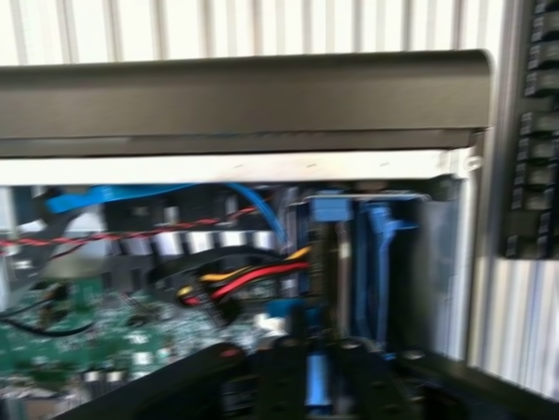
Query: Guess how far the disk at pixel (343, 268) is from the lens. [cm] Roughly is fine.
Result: 17 centimetres.
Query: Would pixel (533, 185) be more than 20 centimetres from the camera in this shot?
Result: Yes.
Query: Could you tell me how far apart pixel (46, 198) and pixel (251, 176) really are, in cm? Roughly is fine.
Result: 11 centimetres.
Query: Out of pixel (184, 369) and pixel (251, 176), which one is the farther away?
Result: Pixel (251, 176).
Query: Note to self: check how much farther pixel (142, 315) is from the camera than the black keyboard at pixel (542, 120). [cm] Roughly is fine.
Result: 7 centimetres.
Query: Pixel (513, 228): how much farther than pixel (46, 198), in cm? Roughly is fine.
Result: 10 centimetres.
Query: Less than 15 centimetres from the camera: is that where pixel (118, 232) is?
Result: No.
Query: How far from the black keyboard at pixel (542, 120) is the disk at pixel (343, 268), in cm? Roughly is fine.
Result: 20 centimetres.
